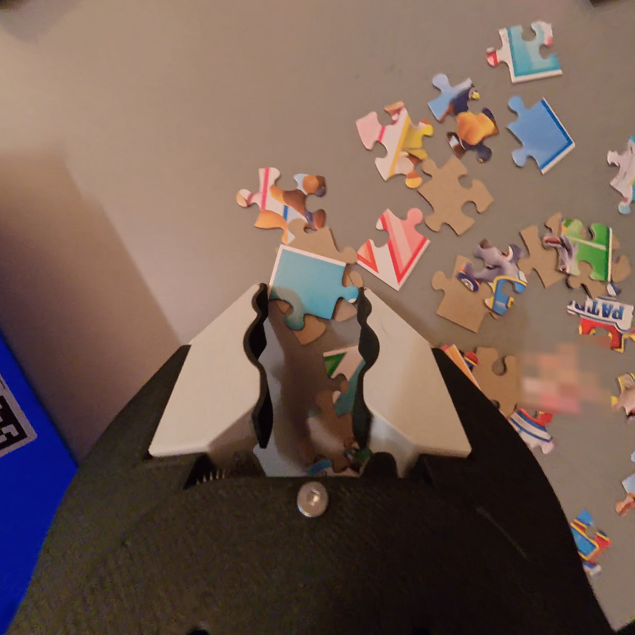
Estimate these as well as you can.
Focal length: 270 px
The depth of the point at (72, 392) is 14.1cm.
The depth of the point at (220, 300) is 15.0cm.
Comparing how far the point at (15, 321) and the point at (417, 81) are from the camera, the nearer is the point at (15, 321).
